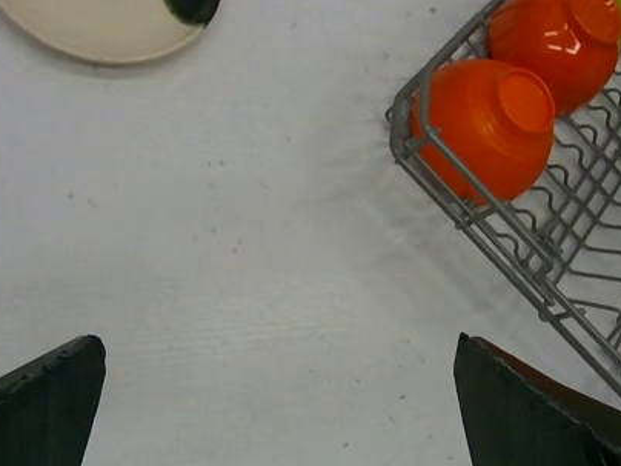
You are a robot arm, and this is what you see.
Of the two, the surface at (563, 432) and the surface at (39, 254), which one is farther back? surface at (39, 254)
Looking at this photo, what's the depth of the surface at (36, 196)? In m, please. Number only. 0.338
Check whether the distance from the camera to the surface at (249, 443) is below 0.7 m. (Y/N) Y
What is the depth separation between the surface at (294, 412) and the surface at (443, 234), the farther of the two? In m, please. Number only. 0.079
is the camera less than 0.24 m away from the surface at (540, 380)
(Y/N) Y
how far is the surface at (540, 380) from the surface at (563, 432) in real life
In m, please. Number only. 0.022
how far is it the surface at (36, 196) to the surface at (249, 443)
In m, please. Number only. 0.186
